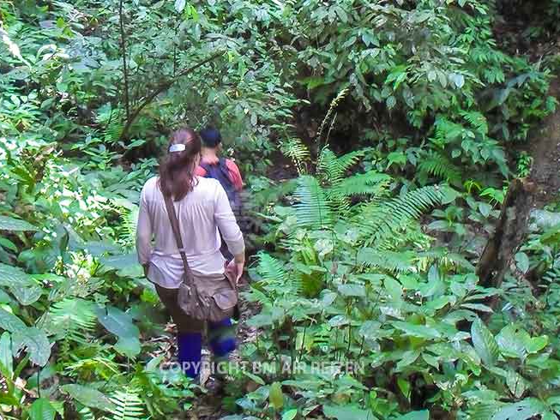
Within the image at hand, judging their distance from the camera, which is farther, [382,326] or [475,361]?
[382,326]

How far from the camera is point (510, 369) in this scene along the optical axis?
3113 millimetres

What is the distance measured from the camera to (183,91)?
7.12 metres

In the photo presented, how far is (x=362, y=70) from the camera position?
817cm

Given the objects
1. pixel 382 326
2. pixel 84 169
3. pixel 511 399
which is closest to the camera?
pixel 511 399

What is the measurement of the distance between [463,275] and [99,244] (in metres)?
2.49

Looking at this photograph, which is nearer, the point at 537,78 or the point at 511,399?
the point at 511,399

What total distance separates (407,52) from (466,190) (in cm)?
182

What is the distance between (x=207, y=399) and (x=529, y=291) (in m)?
2.26

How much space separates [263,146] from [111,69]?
1.80 meters

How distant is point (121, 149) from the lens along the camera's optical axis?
25.0 ft

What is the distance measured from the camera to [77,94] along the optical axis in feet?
25.4

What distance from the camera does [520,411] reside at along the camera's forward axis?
7.52ft

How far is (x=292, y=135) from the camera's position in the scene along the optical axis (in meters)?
9.11

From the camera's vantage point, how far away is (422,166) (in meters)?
8.71

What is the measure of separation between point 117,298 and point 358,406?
2.25 meters

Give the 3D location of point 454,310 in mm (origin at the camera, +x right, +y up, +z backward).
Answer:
(909, -524, -3856)

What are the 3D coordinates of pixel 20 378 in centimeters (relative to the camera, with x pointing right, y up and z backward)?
(-138, -89, -385)

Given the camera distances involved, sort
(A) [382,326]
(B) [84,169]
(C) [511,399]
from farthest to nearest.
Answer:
(B) [84,169] → (A) [382,326] → (C) [511,399]

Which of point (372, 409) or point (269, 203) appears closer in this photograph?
point (372, 409)

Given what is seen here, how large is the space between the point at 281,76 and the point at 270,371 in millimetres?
4450

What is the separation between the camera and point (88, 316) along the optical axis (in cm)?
381

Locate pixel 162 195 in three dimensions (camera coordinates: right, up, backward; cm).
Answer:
(-66, 8, -409)
